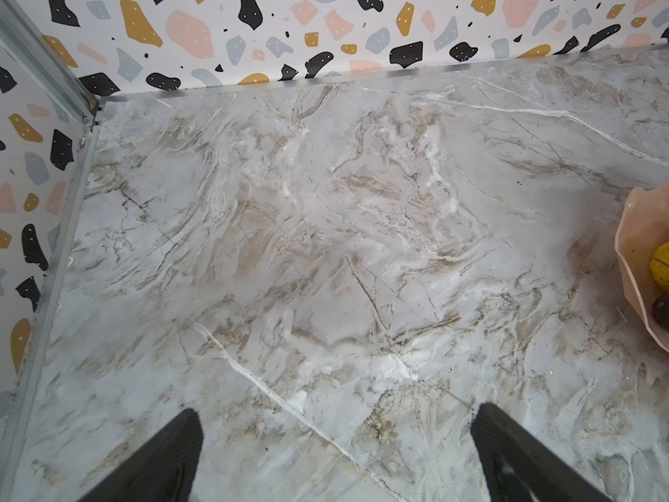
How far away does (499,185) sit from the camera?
1.229 ft

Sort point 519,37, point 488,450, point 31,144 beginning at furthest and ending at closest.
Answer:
1. point 519,37
2. point 31,144
3. point 488,450

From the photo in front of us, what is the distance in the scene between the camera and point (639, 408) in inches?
10.46

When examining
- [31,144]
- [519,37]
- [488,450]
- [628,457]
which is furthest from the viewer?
[519,37]

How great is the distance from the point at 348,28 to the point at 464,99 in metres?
0.205

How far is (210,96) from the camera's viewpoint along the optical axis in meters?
0.446

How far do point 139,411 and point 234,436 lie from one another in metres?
0.096

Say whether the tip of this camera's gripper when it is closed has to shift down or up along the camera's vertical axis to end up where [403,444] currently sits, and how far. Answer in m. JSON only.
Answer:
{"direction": "down", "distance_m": 0.114}

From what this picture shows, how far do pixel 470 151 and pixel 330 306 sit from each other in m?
0.286

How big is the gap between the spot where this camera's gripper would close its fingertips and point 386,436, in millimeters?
204

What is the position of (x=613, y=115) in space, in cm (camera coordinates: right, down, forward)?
(42.0, -19.1, 42.5)

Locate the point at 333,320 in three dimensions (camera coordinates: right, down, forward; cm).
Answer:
(0.0, 7.1, 30.3)

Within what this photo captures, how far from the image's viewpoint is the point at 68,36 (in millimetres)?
397

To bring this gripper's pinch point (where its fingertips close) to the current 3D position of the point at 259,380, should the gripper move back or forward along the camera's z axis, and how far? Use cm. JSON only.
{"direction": "forward", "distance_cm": 18.7}

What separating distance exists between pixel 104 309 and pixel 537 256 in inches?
19.57

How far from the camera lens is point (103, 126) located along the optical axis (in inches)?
16.55

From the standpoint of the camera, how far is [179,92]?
464 millimetres

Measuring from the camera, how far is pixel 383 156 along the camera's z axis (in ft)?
1.301

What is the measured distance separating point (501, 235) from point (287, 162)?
29.1cm

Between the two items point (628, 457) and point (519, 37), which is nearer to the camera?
point (628, 457)

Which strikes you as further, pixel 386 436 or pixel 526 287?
pixel 526 287

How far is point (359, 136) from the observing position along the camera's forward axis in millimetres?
411

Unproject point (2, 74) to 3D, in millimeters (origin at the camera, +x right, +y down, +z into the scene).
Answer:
(-415, -207, 365)

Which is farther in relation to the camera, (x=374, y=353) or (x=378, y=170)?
(x=378, y=170)

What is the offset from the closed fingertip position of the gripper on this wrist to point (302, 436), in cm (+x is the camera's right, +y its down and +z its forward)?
(-3.0, 10.9, 16.6)

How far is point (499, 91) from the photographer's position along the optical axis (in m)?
0.449

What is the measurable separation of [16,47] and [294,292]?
46.6cm
